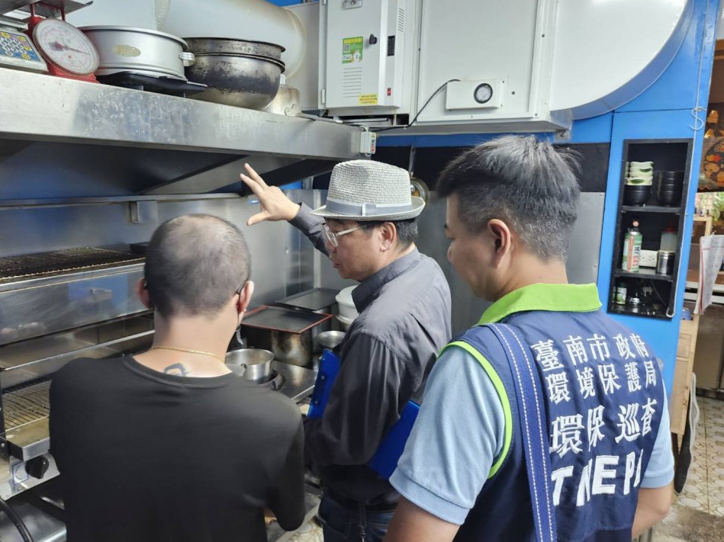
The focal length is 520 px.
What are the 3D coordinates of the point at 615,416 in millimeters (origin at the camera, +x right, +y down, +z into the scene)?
(359, 206, 739)

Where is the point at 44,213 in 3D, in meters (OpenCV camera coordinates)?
(-0.96, -0.18, 1.55)

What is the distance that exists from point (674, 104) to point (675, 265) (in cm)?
67

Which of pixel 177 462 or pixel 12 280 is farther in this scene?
pixel 12 280

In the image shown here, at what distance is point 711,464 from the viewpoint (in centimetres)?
282

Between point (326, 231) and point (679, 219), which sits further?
point (679, 219)

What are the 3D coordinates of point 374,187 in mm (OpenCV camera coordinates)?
(32, -206, 1275)

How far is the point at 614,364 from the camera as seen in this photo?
74cm

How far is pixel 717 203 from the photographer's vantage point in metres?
3.94

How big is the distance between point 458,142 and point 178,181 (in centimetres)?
140

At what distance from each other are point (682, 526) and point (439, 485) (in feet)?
7.40

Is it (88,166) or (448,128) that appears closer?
(88,166)

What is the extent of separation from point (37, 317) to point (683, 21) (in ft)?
7.63

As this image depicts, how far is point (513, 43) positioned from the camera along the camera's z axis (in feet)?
6.63

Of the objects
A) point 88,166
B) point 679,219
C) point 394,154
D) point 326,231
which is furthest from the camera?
point 394,154

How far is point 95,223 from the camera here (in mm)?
1711

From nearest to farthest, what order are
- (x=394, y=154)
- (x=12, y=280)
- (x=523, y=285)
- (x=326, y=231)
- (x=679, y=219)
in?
(x=523, y=285)
(x=12, y=280)
(x=326, y=231)
(x=679, y=219)
(x=394, y=154)

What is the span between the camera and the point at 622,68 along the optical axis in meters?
1.91

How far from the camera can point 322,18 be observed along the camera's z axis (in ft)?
7.15

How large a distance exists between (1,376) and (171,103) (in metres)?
0.87

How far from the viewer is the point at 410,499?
0.67m

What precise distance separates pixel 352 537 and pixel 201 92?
1.13 m

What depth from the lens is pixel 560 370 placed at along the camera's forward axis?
0.69 metres
